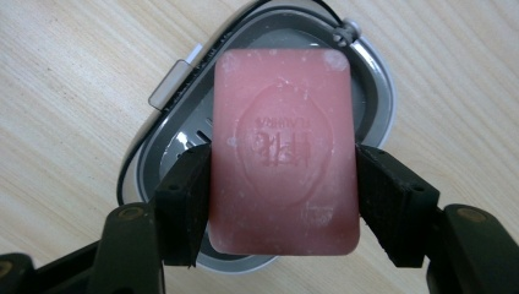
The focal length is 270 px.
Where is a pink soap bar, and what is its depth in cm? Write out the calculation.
Location: (283, 206)
Edges: (284, 49), (284, 254)
Size in the image = 254 - 49 = 205 px
True size: about 6.8 cm
Distance = focal length * true size / size in the image = 270 * 6.8 / 205 = 9.0 cm
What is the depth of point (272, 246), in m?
0.086
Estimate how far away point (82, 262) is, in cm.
6.3
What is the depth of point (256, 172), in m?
0.087
